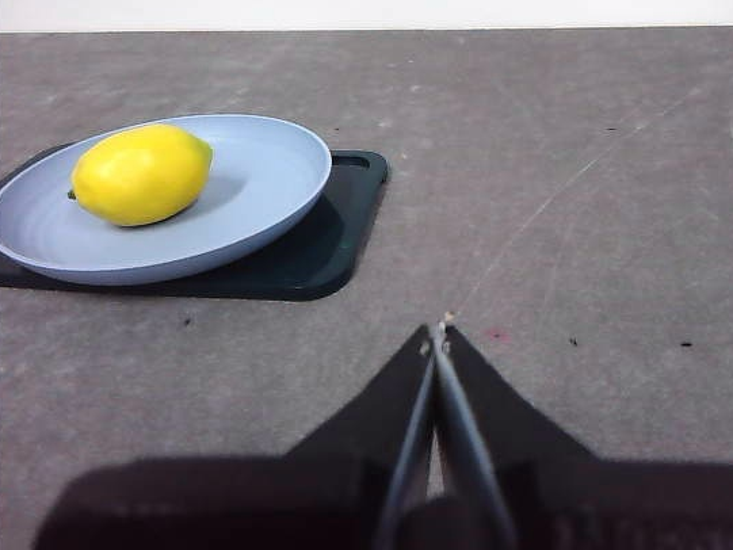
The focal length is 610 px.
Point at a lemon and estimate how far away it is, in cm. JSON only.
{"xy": [141, 174], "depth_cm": 34.9}
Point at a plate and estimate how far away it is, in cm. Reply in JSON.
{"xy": [270, 163], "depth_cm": 43.2}
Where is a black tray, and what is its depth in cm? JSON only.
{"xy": [309, 262], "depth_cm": 35.1}
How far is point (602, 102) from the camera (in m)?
0.55
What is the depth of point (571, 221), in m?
0.39
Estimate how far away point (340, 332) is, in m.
0.31
